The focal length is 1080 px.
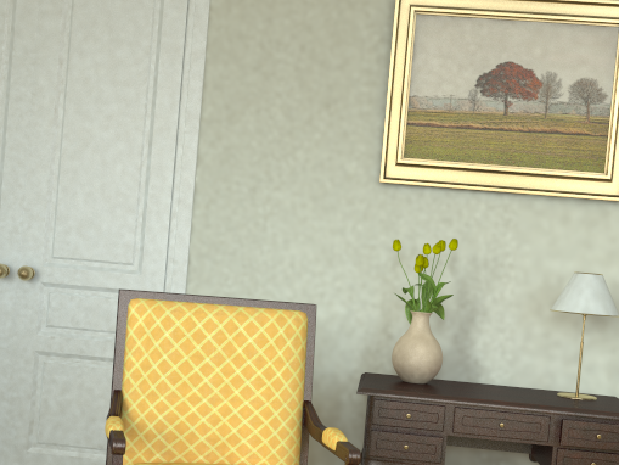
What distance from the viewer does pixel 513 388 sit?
4571mm

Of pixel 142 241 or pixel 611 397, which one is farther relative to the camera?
pixel 142 241

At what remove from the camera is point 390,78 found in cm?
490

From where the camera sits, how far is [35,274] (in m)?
5.05

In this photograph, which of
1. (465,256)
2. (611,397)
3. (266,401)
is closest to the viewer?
(266,401)

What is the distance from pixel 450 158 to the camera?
4909mm

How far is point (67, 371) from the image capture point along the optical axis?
5026mm

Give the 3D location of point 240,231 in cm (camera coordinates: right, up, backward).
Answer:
(-32, 0, -497)

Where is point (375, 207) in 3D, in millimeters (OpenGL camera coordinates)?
(298, 112, -4935)

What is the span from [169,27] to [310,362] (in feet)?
6.90

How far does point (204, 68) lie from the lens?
197 inches

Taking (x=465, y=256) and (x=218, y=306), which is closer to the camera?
(x=218, y=306)

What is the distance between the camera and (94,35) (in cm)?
507

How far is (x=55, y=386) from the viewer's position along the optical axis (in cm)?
503

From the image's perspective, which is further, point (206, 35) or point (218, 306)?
point (206, 35)

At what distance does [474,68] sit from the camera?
490cm

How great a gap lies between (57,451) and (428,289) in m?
1.94

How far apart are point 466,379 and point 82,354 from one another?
179 cm

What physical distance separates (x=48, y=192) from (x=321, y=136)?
4.31 ft

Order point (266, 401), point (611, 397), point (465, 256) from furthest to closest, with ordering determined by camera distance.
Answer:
point (465, 256)
point (611, 397)
point (266, 401)

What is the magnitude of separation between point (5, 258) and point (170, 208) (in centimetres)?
83

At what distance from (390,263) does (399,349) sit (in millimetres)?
601

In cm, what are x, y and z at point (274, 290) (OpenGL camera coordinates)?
(-16, -27, -496)
